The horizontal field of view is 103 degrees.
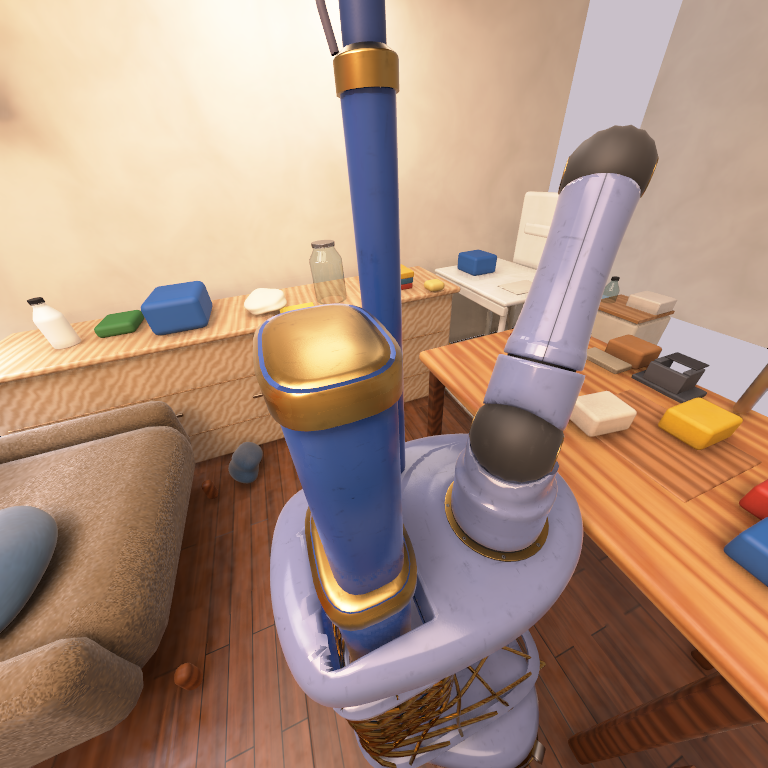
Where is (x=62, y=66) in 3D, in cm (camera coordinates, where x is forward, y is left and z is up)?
(126.5, 134.9, 133.2)

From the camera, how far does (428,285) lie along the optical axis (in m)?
1.69

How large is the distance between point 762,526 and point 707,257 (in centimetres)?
338.0

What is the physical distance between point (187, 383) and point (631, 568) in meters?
1.75

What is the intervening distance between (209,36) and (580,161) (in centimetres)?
194.4

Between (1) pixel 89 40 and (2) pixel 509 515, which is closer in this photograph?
(2) pixel 509 515

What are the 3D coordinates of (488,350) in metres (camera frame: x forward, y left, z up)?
(1.060, -0.367, 0.118)

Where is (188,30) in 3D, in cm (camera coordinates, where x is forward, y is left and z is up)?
(133.2, 86.3, 156.1)

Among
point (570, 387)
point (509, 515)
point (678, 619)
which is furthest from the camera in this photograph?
point (678, 619)

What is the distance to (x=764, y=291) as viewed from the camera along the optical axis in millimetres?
2371

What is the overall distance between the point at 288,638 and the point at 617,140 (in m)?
0.70

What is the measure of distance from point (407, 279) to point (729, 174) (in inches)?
113.66

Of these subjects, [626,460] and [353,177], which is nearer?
[353,177]

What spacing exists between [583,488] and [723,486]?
26.4 cm

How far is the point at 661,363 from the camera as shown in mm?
819

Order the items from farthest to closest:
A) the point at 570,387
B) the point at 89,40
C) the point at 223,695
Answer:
1. the point at 89,40
2. the point at 223,695
3. the point at 570,387

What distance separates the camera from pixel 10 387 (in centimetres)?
126.0

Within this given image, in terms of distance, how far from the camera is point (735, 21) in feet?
7.14

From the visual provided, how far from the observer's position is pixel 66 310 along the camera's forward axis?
5.558 feet

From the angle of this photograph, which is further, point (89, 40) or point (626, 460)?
point (89, 40)

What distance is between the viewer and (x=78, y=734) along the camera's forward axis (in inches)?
26.08

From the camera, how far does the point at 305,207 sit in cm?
184.0

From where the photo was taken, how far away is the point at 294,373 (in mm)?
182
